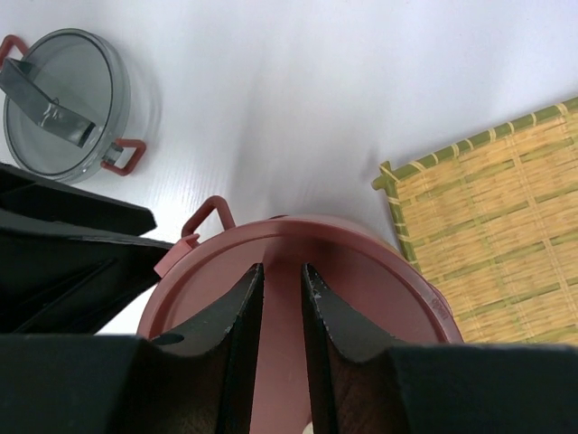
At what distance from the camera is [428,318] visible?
0.14 m

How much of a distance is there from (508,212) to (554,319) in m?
0.09

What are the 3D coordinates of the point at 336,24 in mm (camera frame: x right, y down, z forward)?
(40, -165, 297)

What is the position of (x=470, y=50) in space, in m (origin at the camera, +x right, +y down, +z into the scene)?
(0.144, -0.135, 0.279)

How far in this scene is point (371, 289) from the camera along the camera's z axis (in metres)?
0.14

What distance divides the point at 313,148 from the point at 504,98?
15.5 cm

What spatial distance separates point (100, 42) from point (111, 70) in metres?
0.03

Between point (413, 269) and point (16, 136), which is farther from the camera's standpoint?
point (16, 136)

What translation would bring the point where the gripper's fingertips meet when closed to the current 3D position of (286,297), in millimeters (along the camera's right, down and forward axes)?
(3, 14, 5)

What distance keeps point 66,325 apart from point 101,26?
1.016ft

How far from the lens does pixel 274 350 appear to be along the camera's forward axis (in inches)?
6.11

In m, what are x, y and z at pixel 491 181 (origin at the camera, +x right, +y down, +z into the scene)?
(0.159, -0.030, 0.276)

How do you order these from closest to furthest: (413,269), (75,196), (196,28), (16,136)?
(413,269) → (75,196) → (196,28) → (16,136)

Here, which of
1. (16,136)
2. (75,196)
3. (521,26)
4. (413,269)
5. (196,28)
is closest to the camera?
(413,269)

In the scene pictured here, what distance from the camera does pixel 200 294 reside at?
15.8 cm

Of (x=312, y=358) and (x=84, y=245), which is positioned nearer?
(x=312, y=358)

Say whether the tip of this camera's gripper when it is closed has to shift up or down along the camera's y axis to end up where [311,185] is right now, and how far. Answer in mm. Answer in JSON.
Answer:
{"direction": "up", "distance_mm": 50}

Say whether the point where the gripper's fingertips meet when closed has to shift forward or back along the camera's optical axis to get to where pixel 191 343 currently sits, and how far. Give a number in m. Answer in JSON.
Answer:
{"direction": "back", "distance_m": 0.078}

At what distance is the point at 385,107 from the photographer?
0.960 feet

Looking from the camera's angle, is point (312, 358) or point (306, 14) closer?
point (312, 358)

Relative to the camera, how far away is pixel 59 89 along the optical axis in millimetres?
320

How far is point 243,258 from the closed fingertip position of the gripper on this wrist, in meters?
0.02

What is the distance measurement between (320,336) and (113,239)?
0.11 m

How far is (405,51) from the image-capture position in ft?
0.94

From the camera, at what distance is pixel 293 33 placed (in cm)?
30.4

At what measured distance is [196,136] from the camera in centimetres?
32.4

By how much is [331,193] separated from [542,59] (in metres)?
0.19
